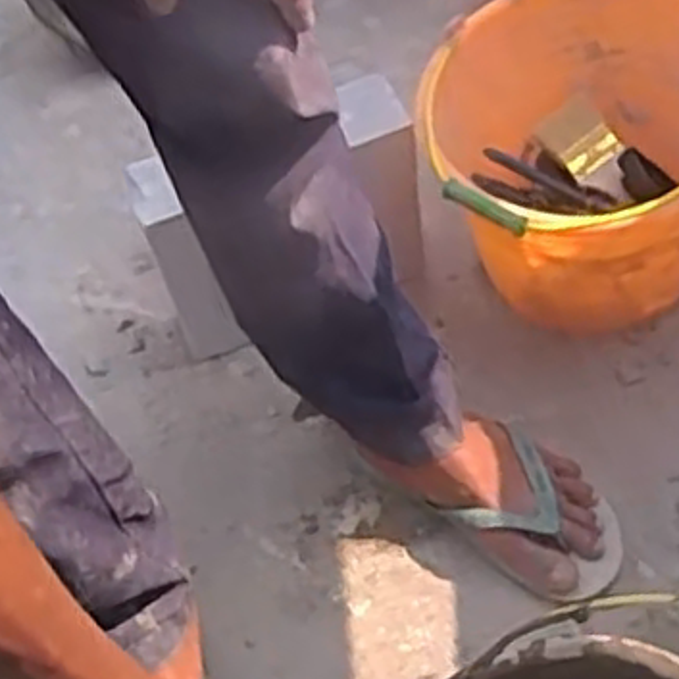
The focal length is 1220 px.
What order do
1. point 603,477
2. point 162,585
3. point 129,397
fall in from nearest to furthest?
point 162,585
point 603,477
point 129,397

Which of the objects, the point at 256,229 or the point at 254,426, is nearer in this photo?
the point at 256,229

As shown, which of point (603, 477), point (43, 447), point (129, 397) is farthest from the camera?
point (129, 397)

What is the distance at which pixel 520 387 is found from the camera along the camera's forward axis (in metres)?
1.10

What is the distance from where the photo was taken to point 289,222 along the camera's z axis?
0.78 meters

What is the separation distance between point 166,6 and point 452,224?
1.869 feet

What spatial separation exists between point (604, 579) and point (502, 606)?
0.281 ft

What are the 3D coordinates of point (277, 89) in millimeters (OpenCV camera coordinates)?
(-33, -140, 708)

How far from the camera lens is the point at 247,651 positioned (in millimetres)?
1003

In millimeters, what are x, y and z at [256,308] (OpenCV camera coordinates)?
(-58, -21, 894)

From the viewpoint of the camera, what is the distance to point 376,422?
97.2cm

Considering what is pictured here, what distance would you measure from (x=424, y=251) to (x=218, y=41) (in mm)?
534

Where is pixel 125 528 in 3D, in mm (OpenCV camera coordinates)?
(-149, 134, 866)

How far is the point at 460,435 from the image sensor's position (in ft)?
3.21

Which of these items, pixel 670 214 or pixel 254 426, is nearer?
pixel 670 214

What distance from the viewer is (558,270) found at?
1.02 m

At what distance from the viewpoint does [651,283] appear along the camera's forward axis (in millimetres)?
1030

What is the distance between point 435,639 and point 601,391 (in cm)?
27.3

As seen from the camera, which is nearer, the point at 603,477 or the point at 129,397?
the point at 603,477

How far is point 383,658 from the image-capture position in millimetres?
963

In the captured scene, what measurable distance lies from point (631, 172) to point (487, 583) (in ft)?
1.31

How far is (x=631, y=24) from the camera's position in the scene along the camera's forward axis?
1.11 metres

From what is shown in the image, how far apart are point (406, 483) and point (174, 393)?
0.959ft
